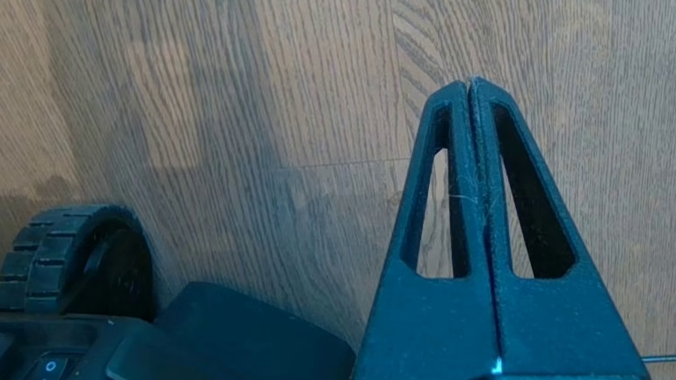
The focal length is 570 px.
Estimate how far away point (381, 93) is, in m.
0.483
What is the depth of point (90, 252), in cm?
47.2
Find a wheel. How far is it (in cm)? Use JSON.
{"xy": [75, 270], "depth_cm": 45.2}
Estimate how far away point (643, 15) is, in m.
0.442
